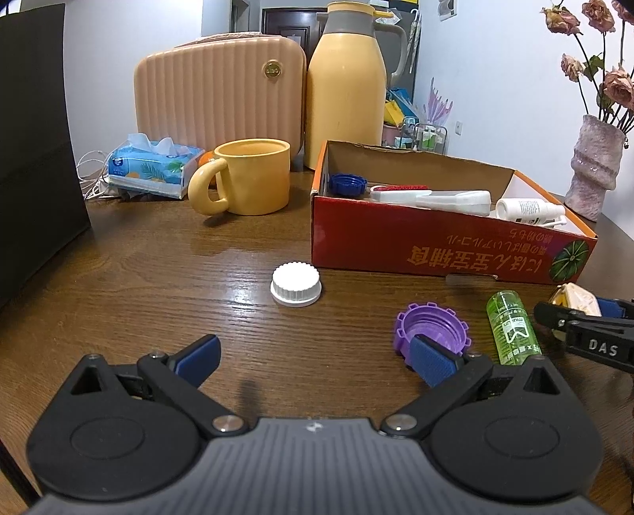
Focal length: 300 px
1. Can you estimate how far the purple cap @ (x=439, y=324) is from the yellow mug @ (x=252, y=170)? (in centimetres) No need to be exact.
25
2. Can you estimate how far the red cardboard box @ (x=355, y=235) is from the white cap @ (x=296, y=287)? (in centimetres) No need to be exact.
7
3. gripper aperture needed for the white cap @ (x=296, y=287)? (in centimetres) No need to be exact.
4
